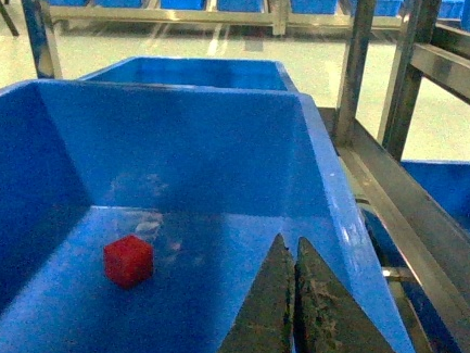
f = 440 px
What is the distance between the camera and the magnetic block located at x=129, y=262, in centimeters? 42.1 centimeters
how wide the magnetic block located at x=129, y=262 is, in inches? 1.9 inches
